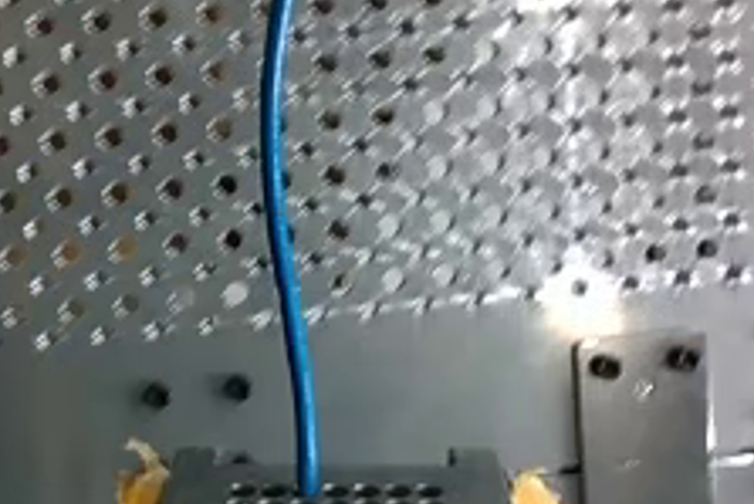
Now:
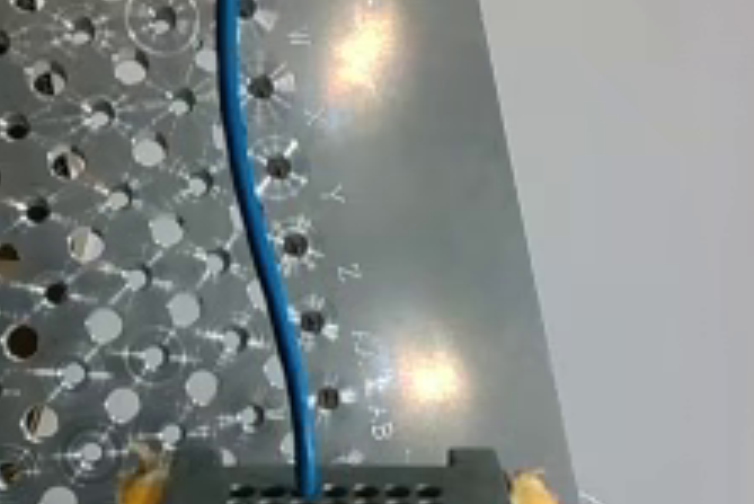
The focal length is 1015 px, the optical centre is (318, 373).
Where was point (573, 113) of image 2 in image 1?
out of view
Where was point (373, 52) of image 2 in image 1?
out of view
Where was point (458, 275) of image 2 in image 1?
out of view
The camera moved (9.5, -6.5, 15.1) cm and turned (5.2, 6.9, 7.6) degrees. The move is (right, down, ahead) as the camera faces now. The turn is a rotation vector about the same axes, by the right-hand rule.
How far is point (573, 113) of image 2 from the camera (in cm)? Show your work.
Same point in image 1: out of view, so can't triangulate
Depth ~ 28.5 cm
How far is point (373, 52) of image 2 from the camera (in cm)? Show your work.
Same point in image 1: out of view, so can't triangulate
Depth ~ 26.0 cm
